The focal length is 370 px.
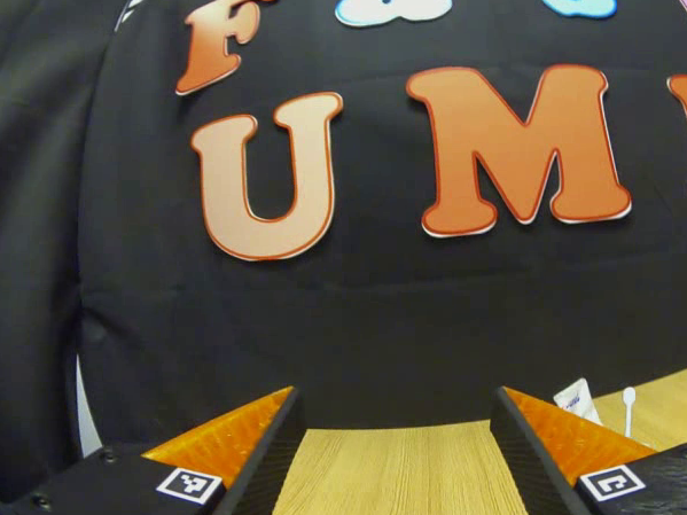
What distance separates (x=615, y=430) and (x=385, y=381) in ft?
1.446

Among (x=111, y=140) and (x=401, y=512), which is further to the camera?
(x=111, y=140)

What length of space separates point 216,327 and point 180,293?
10.5 centimetres

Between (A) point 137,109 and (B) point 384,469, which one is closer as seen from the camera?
(B) point 384,469

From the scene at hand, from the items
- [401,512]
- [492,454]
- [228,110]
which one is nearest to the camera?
[401,512]

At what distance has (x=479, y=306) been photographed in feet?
1.980

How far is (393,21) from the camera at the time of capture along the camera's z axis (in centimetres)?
59.3

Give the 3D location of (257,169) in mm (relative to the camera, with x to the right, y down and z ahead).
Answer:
(-169, -189, 675)

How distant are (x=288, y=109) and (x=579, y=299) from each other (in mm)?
680

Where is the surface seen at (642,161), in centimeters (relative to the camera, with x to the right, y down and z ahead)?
(55.8, -20.3, 49.9)

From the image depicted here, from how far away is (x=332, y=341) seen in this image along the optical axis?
66.5cm

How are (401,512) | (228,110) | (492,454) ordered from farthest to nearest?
(228,110)
(492,454)
(401,512)

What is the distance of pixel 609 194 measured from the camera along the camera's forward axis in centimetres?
51.6

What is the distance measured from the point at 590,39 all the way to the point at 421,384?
2.846ft

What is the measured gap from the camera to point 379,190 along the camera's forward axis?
2.051ft

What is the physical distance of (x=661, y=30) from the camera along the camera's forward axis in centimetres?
43.9

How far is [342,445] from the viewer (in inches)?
24.25

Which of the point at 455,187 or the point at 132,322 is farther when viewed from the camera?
the point at 132,322

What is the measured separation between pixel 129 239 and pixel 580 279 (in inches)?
35.58

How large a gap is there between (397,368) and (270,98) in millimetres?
641

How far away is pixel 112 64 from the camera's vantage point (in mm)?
715

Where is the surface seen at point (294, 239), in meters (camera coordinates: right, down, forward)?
(-0.091, -0.037, 0.663)

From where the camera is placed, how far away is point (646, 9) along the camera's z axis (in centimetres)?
43.8
